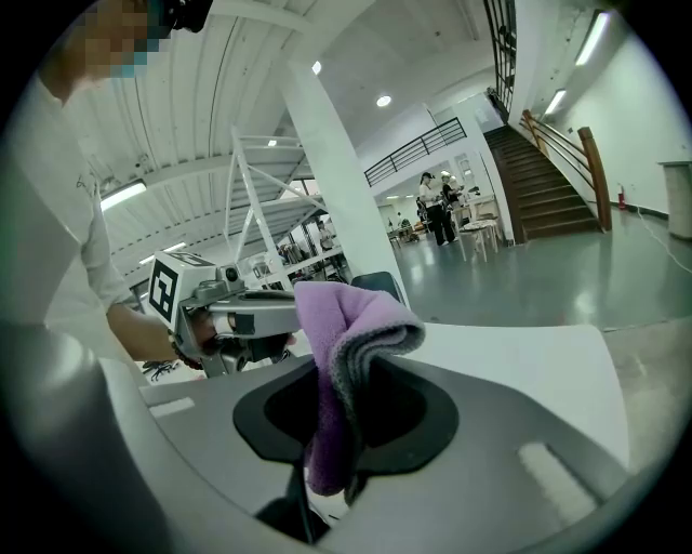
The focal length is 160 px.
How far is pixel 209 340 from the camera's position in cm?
14.3

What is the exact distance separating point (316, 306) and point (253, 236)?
1.527 metres

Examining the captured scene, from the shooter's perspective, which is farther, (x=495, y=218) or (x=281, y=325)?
(x=495, y=218)

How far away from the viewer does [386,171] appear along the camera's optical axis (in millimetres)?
5120

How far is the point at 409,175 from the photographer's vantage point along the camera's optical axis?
4.687 m

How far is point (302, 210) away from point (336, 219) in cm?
40.3

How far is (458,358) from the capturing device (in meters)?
0.354

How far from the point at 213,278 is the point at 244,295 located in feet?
0.140

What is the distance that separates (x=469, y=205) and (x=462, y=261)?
36.41 inches

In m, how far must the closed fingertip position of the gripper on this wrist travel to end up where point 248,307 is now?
0.090

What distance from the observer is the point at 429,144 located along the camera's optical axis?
3.981m

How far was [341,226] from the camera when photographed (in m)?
1.021

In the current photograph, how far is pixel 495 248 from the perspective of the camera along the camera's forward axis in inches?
65.27

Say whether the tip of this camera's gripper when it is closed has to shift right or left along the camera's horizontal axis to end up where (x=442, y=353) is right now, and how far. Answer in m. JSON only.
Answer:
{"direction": "right", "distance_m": 0.275}

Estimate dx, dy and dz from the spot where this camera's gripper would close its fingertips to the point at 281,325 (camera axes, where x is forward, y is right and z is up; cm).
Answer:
(3.4, -5.4, 0.5)

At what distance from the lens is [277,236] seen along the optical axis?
73.59 inches

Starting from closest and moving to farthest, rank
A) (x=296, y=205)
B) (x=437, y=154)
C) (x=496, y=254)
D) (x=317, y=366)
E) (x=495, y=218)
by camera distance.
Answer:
(x=317, y=366) < (x=296, y=205) < (x=496, y=254) < (x=495, y=218) < (x=437, y=154)

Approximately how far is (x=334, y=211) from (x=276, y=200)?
14.30 inches

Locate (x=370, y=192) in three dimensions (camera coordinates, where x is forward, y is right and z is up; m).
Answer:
(1.008, 0.145, 0.534)

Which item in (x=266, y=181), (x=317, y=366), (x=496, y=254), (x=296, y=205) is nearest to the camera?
(x=317, y=366)

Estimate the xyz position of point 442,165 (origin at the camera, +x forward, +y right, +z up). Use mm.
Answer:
(3984, 2845, 3254)

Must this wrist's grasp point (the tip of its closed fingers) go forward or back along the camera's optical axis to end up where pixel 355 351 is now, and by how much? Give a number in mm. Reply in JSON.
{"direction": "back", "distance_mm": 24}

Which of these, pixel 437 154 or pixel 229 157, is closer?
pixel 229 157

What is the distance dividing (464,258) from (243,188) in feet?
8.287

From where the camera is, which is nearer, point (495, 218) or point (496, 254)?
point (496, 254)

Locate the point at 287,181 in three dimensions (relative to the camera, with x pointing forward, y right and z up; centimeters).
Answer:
(140.2, -59.2, 88.6)

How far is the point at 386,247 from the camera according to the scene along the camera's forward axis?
105.0 cm
